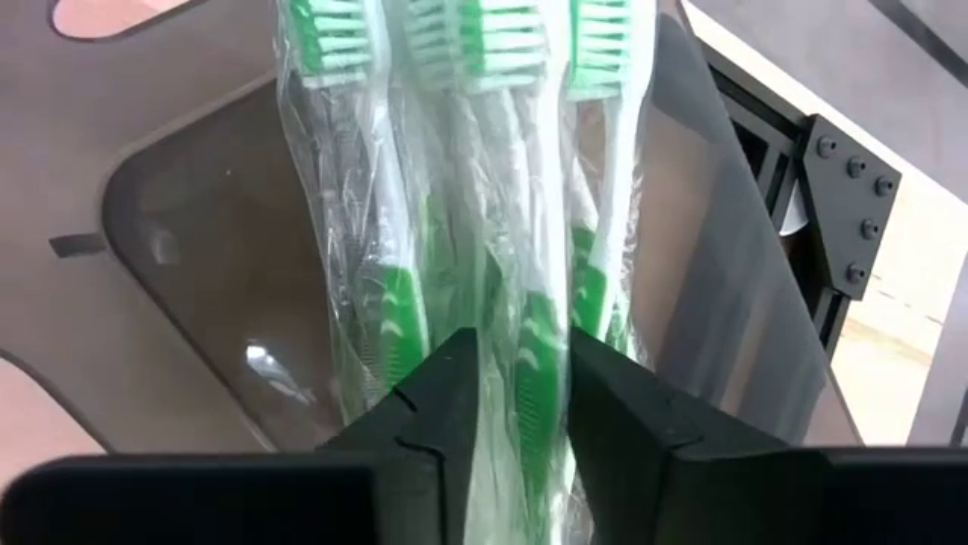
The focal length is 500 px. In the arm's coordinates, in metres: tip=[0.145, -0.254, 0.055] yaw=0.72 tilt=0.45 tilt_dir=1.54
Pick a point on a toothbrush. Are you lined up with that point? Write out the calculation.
Toothbrush: pixel (341, 37)
Where the gripper would land: (451, 315)
Offset right in the image ≈ -0.041 m
Offset up in the image ≈ 0.060 m
Image right, in the arm's axes = (cos(yaw), sin(yaw)) = (cos(0.72), sin(0.72)) = (0.752, 0.659)
Image up, in the arm's axes = (-sin(yaw), cos(yaw)) = (-0.659, 0.752)
Move = offset right × image right + offset up × image up = -0.041 × (0.752, 0.659) + 0.060 × (-0.659, 0.752) = (-0.070, 0.018) m
Target = tip + move = (0.145, -0.254) + (-0.070, 0.018) = (0.075, -0.236) m
Length of the move = √((-0.070)² + 0.018²) = 0.072 m
Lined up (within 0.02 m)? 0.072 ≥ 0.02, so no
